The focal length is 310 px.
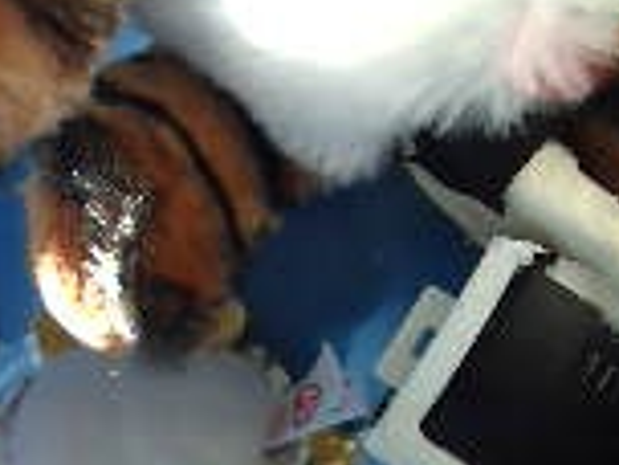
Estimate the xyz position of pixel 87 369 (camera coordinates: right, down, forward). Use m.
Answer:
(-0.053, 0.029, 0.060)

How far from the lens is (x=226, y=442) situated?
54mm

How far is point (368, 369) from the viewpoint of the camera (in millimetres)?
83

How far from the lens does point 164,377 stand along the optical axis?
0.06m

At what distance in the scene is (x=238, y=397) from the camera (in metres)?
0.07

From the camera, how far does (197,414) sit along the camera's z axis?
5.7 cm

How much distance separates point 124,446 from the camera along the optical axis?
0.04 m

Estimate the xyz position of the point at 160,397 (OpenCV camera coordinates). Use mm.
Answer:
(-33, 33, 57)

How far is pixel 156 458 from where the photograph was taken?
0.147 feet

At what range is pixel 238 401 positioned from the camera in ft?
0.21

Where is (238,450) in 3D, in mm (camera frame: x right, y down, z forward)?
(-16, 44, 53)

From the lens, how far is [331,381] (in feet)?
0.19
